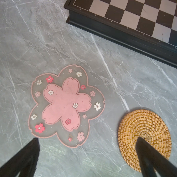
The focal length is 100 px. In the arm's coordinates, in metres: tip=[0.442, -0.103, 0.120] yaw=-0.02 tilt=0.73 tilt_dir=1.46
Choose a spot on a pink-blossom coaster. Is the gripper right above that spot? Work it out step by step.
Pink-blossom coaster: at (66, 105)
Spot straight below the gripper: (82, 129)
Offset right in the picture ~ -0.033 m
Offset up in the picture ~ 0.043 m
Picture right, in the arm's axes = (cos(yaw), sin(yaw)) = (cos(-0.02), sin(-0.02)) = (1.000, -0.020)
Picture up, in the arm's axes = (-sin(yaw), cos(yaw)) = (0.020, 1.000)
Move = offset right * picture right + offset up * picture up = -0.033 * (1.000, -0.020) + 0.043 * (0.020, 1.000) = (-0.032, 0.044) m
Goal = tip + move = (0.442, -0.103) + (-0.032, 0.044) = (0.410, -0.059) m
Length of the move = sqrt((-0.032)**2 + 0.044**2) = 0.054 m
Lined up (within 0.02 m)? 0.054 >= 0.02, so no
